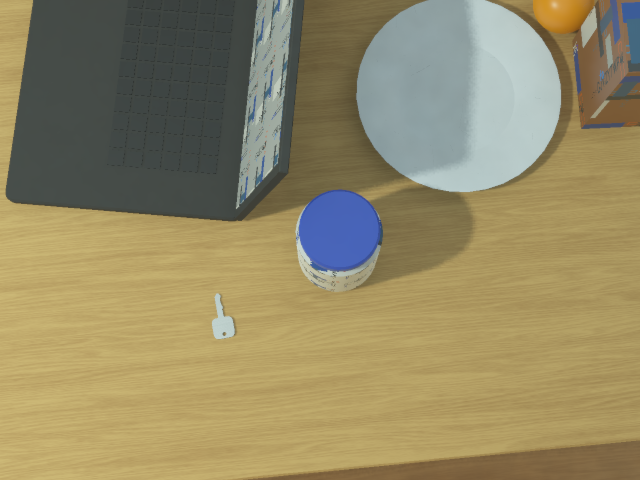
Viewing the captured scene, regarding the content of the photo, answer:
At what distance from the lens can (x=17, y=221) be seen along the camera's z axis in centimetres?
108.2

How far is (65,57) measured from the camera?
43.41 inches

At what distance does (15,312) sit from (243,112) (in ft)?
1.003

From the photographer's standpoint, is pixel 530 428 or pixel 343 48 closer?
pixel 530 428

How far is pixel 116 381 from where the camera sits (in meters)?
1.052

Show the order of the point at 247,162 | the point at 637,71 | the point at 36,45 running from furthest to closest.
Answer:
the point at 36,45, the point at 247,162, the point at 637,71

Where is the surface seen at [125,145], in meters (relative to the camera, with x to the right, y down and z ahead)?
(-0.199, -0.096, 1.085)

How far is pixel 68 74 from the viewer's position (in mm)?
1099

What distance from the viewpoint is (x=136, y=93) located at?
109.4 centimetres

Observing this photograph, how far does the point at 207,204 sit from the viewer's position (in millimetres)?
1073

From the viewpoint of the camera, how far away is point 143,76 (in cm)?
109.8

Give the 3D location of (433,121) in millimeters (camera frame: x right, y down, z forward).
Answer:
(117, -122, 1098)

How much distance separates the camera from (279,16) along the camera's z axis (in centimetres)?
95.7

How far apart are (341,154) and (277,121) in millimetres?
207

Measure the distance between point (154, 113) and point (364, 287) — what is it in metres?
0.279

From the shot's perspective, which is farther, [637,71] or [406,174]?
[406,174]

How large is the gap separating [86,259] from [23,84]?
0.639ft
